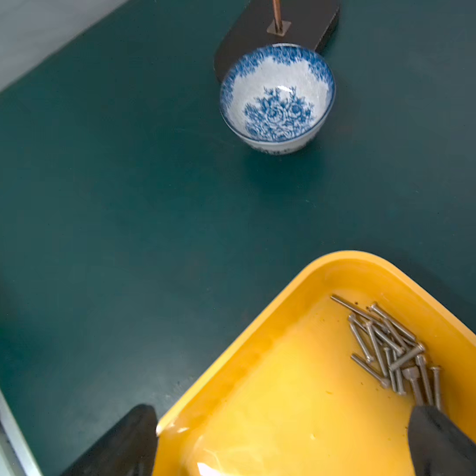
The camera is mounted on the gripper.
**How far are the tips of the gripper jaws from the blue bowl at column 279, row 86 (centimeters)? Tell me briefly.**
Around 33.7 cm, I'd say.

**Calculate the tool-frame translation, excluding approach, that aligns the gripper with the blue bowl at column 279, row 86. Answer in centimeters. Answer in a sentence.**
Go 0.1 cm to the right and 10.1 cm up.

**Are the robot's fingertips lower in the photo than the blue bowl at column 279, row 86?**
Yes.

